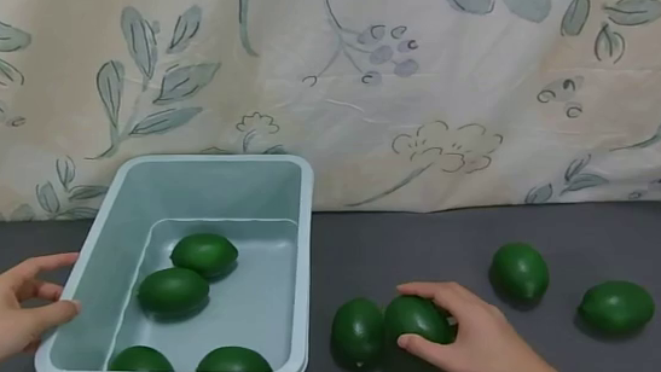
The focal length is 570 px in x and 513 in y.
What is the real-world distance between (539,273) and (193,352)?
0.380m

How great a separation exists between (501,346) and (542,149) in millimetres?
304

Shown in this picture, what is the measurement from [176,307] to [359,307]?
0.649ft

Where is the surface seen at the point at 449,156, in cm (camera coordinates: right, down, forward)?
(14.1, -3.9, 68.1)

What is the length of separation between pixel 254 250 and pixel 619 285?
0.403 meters

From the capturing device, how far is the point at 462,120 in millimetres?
637

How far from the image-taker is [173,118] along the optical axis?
0.583 metres

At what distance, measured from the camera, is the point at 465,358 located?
1.570 ft

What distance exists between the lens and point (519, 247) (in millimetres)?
651

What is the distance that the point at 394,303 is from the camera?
547 millimetres

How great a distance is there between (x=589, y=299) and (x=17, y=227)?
0.719m

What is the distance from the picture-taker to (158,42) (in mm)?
522

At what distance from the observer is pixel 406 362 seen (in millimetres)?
596

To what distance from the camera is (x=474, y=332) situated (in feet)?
1.606

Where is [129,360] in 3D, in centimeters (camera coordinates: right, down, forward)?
(-19.5, 18.7, 54.9)

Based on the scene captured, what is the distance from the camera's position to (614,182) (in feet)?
2.399

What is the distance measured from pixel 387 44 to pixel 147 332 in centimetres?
42.1

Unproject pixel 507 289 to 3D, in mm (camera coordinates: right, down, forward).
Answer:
(192, 125, 636)
